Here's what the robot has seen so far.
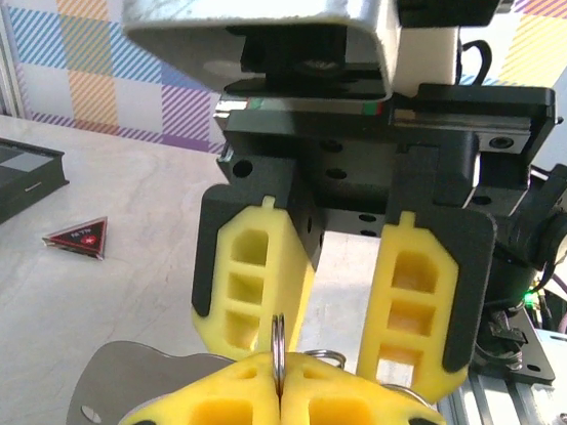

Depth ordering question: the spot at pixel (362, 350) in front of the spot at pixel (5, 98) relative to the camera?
yes
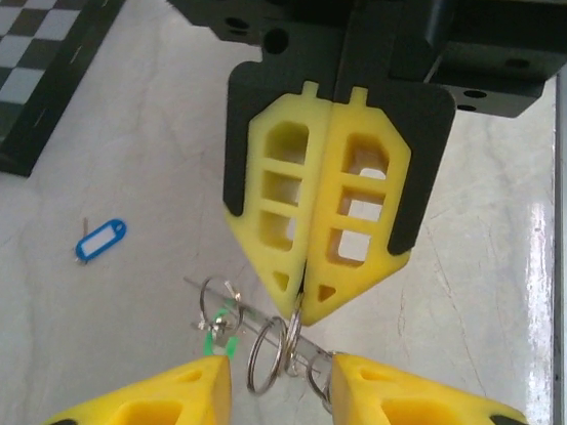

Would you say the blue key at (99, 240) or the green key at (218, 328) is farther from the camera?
the blue key
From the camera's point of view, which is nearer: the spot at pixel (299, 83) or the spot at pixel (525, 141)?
the spot at pixel (299, 83)
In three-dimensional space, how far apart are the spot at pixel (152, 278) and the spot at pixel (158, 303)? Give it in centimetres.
2.3 cm
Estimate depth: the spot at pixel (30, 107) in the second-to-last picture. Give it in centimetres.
75.3 cm
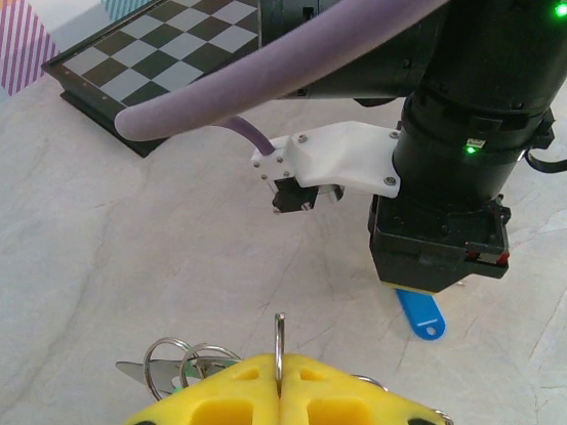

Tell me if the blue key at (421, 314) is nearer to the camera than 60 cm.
yes
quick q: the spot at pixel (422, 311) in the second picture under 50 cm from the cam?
yes
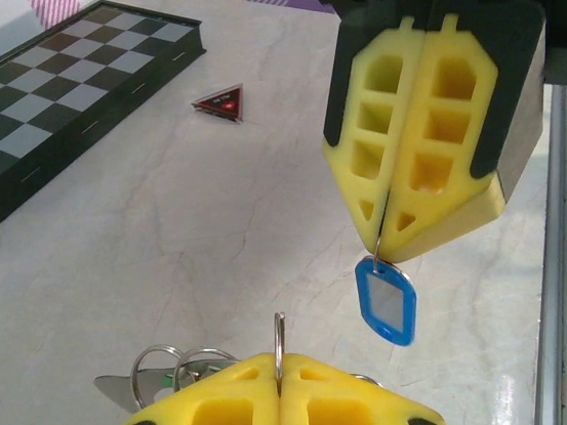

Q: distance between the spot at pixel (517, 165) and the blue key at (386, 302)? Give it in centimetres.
5.5 cm
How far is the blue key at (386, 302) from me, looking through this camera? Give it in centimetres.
12.8 cm
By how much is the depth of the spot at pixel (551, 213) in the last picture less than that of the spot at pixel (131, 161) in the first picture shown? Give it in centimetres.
22.7 cm
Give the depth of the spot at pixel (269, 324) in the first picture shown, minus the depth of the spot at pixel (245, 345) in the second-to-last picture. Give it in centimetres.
-17.0 cm
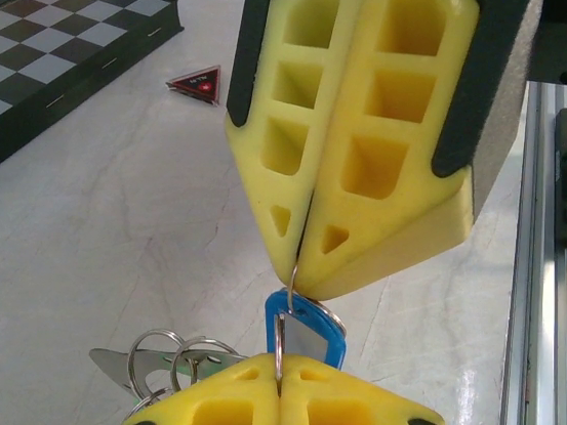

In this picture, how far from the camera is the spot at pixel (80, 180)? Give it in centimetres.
36.3 cm
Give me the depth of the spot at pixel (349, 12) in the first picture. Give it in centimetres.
5.7 cm
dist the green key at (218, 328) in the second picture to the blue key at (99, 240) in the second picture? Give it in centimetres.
13.8 cm
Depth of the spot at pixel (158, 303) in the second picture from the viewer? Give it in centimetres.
31.3 cm
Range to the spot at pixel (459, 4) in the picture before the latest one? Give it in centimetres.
9.7 cm
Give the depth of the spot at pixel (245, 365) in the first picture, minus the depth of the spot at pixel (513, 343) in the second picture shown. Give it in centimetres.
-17.1 cm
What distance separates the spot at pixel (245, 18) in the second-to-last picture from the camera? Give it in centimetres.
63.0 cm
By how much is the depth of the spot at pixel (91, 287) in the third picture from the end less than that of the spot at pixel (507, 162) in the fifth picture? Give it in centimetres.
8.6 cm
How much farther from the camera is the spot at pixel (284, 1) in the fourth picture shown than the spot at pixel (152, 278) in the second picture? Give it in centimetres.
40.6 cm
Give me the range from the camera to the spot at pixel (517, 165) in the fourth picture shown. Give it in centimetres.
11.4 cm
